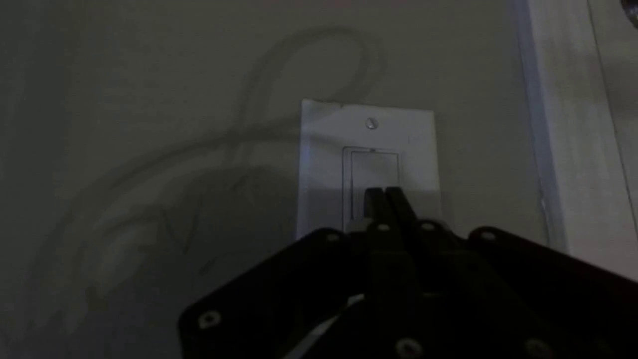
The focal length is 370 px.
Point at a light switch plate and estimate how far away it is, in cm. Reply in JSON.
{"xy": [346, 130], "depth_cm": 21.1}
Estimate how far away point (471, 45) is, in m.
0.244
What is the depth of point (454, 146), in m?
0.221
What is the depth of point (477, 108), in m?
0.231
